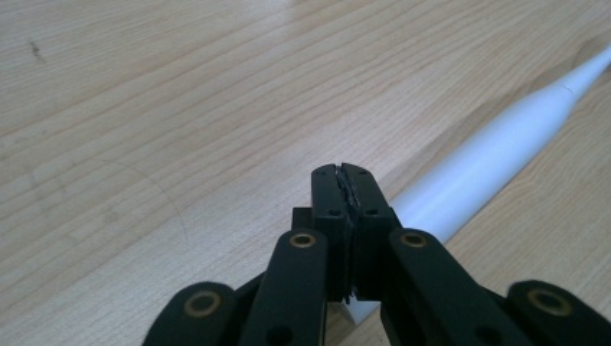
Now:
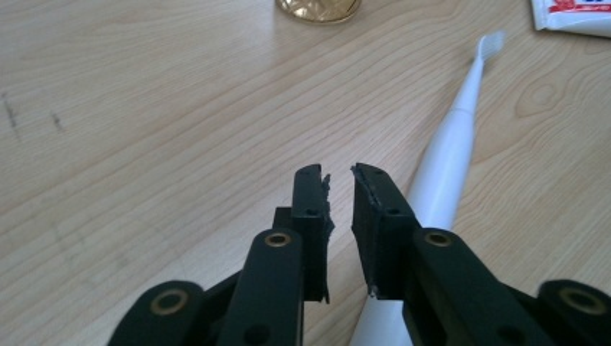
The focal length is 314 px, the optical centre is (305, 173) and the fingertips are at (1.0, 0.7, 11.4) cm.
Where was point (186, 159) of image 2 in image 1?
[190, 101]
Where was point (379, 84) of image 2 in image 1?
[417, 31]
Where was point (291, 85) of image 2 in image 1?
[315, 27]
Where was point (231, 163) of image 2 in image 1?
[243, 109]
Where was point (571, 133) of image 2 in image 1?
out of view
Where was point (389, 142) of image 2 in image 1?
[428, 95]
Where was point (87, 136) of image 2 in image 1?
[72, 69]
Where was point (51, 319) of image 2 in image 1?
[22, 278]
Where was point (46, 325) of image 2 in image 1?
[17, 285]
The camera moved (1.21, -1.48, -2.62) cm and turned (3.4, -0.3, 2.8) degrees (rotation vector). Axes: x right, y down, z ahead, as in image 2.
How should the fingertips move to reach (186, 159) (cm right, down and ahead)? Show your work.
In image 1: (190, 101)
Lens distortion: small
Without the rotation = (190, 101) rotated by (-3.4, 0.3, -2.8) degrees = (190, 126)
Disparity in y = 126 - 159 = -33 px
Pixels from centre = 126 - 173 = -47 px
Depth = (focal length * move down - pixels from centre * move ahead) / disparity = (314 * (-1.48) - (-47) * (-2.62)) / (-33) = (-464.72 - 123.14) / (-33) = -587.86 / (-33) = 17.8 cm
Right of the camera = (x - centre x) * depth / focal length = (186 - 305) * 17.8 / 314 = -6.7 cm
Down from the camera = (y - centre y) * depth / focal length = (159 - 173) * 17.8 / 314 = -0.8 cm
From the fingertips = (right, down, depth) - fingertips = (-6.7, -0.8, 17.8) - (1.0, 0.7, 11.4) = (-7.7, -1.5, 6.4) cm
Between the fingers? no
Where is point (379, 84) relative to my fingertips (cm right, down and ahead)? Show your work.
In image 1: (417, 31)
Lens distortion: small
Without the rotation = (417, 31) rotated by (-3.4, 0.3, -2.8) degrees = (410, 47)
Disparity in y = 47 - 84 = -37 px
Pixels from centre = 47 - 173 = -126 px
Depth = (focal length * move down - pixels from centre * move ahead) / disparity = (314 * (-1.48) - (-126) * (-2.62)) / (-37) = (-464.72 - 330.12) / (-37) = -794.84 / (-37) = 21.5 cm
Right of the camera = (x - centre x) * depth / focal length = (379 - 305) * 21.5 / 314 = 5.1 cm
Down from the camera = (y - centre y) * depth / focal length = (84 - 173) * 21.5 / 314 = -6.1 cm
From the fingertips = (right, down, depth) - fingertips = (5.1, -6.1, 21.5) - (1.0, 0.7, 11.4) = (4.1, -6.8, 10.1) cm
Between the fingers? no
